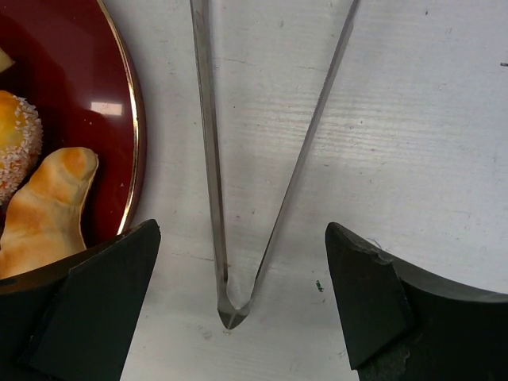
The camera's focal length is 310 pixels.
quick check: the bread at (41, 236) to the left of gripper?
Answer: Yes
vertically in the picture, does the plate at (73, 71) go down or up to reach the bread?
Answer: Down
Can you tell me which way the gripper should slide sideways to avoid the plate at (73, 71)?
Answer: Right
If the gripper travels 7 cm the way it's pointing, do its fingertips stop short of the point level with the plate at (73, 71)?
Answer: Yes
